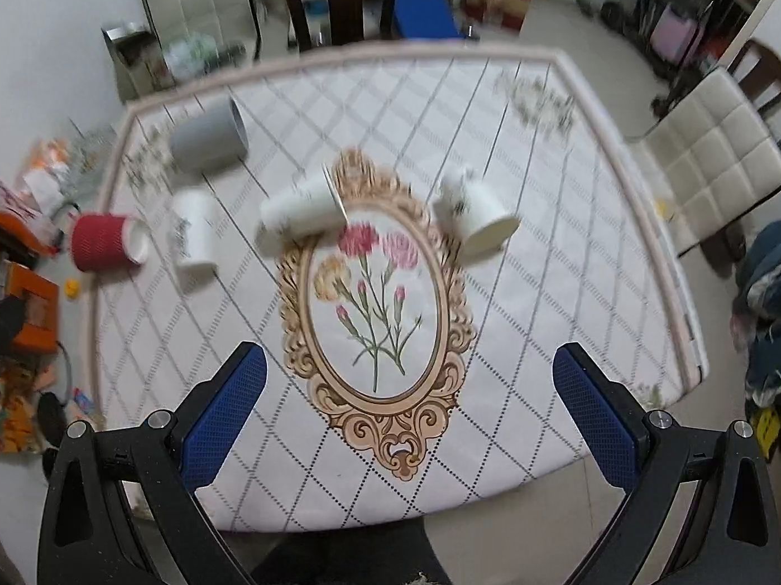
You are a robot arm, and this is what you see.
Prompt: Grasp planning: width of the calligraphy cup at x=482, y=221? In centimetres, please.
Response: 6.4 cm

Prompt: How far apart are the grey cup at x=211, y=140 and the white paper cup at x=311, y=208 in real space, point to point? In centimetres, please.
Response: 18.4 cm

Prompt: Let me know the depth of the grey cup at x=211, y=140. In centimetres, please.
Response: 38.6 cm

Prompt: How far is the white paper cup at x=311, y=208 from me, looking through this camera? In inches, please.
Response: 14.3 in

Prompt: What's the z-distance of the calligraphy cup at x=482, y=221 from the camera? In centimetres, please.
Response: 36.4 cm

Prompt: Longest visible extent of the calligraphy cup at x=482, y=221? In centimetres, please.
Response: 10.5 cm

